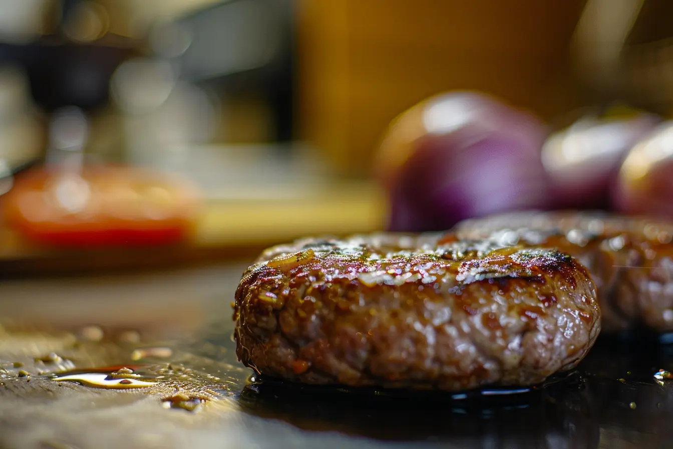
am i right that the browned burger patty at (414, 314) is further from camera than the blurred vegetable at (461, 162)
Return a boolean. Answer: false
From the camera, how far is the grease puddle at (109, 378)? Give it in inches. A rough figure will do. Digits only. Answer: 10
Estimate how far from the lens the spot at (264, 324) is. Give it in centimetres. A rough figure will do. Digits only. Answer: 24
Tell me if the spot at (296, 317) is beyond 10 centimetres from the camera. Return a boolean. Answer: true
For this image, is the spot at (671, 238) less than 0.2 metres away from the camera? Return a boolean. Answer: false
